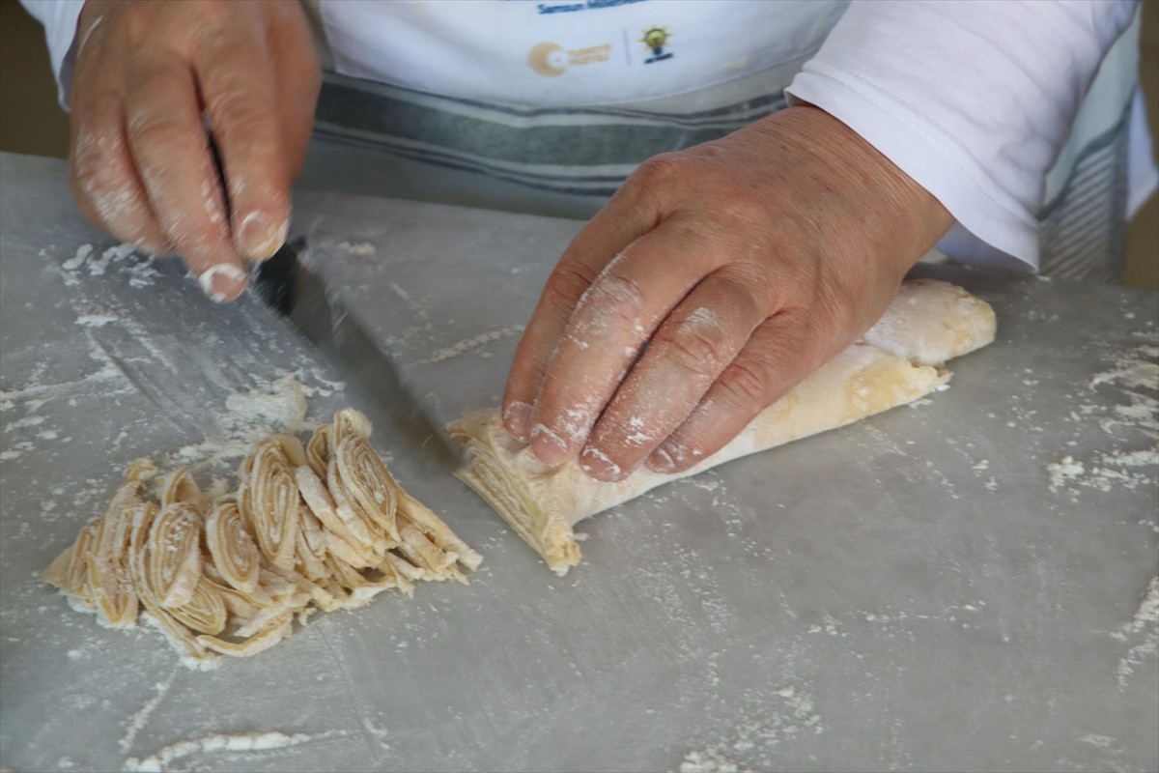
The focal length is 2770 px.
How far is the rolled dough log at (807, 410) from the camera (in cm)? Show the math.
Opposite edges: (467, 486), (997, 327)
Real size ≈ 18.6 cm
Size in the image = sqrt((997 - 467)^2 + (486 - 327)^2) = 553 px
Distance from the camera = focal length * real size / size in the image = 2770 * 18.6 / 553 = 93.2 cm
